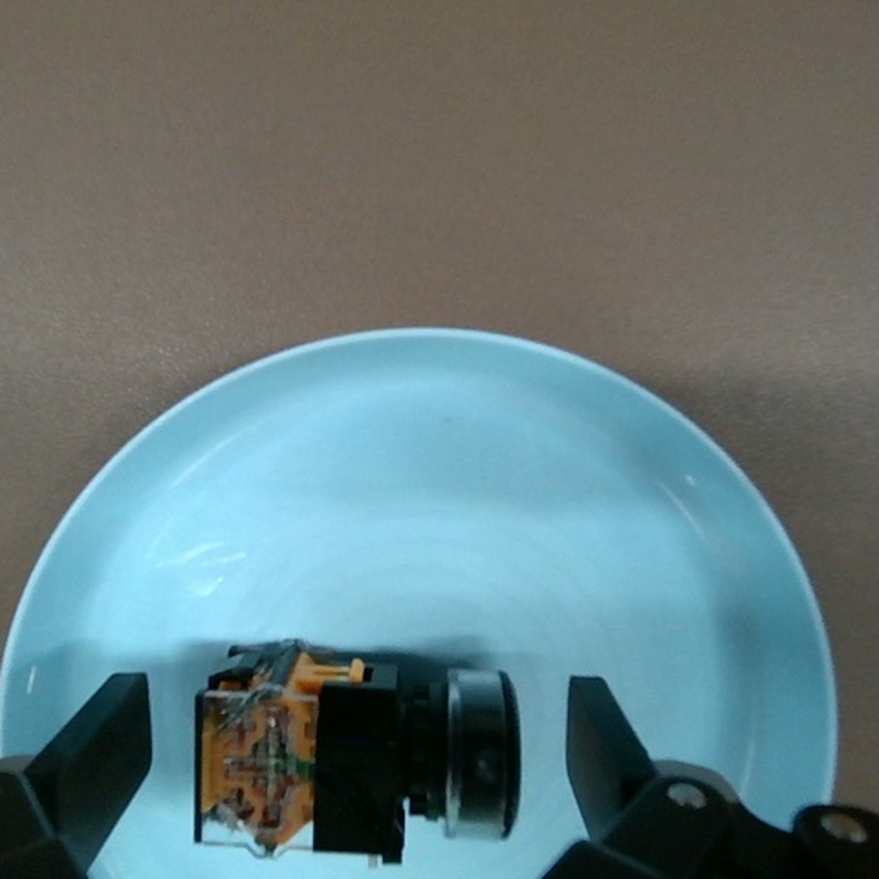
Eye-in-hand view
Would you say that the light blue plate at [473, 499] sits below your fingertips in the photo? No.
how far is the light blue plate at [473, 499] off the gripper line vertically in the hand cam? Jog 5.0 centimeters up.
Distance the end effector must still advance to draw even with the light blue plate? Roughly 0.5 centimeters ahead of the tips.
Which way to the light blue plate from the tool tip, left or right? I'm going with right.
